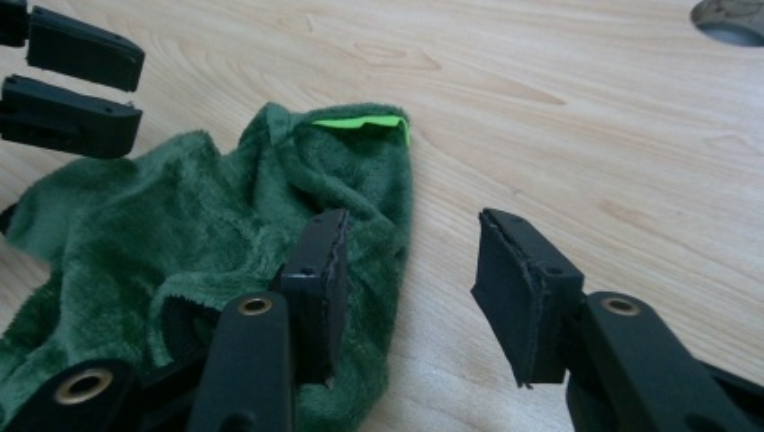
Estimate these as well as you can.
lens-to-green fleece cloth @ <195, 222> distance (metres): 0.16
